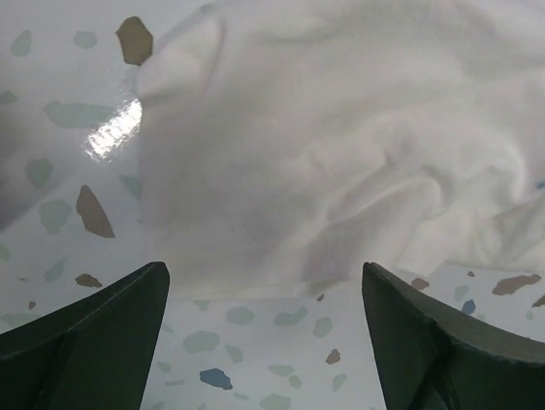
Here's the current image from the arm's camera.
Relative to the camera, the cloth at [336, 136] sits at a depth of 18 cm.
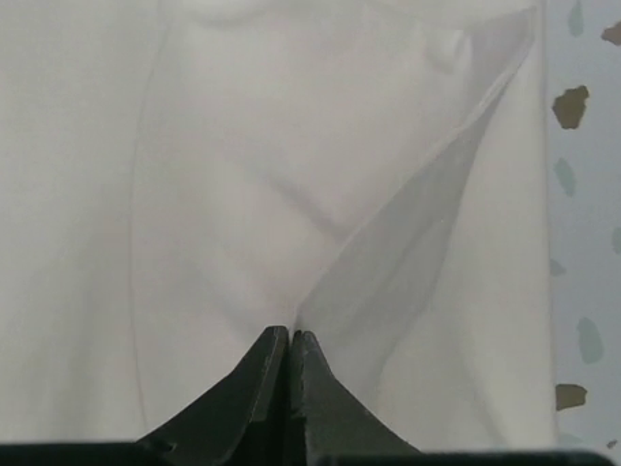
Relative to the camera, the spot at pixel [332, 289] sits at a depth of 22 cm.
